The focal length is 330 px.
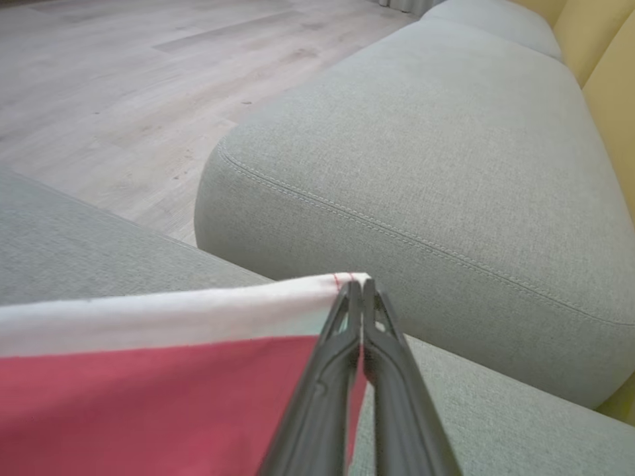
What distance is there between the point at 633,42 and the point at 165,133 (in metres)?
1.269

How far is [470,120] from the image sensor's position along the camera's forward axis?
46.0 cm

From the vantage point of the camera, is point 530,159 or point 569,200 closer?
point 569,200

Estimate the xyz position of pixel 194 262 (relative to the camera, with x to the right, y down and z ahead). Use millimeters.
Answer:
(-87, 18, 244)

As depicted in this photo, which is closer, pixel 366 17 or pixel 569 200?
pixel 569 200

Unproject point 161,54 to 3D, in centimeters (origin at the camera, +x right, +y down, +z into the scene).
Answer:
(-61.7, -72.9, 142.1)

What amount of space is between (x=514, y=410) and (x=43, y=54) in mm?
1756

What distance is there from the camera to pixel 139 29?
1602mm

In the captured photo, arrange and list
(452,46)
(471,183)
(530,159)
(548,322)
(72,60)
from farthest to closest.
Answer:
(72,60)
(452,46)
(530,159)
(471,183)
(548,322)

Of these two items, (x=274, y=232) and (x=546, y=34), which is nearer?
(x=274, y=232)

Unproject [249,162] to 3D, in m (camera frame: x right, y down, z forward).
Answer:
(-0.074, -0.083, 0.382)

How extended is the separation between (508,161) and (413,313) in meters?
0.238

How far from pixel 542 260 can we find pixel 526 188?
0.108 meters

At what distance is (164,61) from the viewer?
1.373 metres

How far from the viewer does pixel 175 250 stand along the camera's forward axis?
0.824ft

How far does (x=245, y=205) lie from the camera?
0.382m

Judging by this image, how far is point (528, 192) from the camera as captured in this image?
0.363 m

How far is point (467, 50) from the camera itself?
744mm

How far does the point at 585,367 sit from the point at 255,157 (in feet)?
1.375

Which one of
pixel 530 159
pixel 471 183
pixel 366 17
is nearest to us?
pixel 471 183

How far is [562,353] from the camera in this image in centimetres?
29.2

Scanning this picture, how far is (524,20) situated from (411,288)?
1.777 metres

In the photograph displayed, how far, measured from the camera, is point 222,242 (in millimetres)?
404
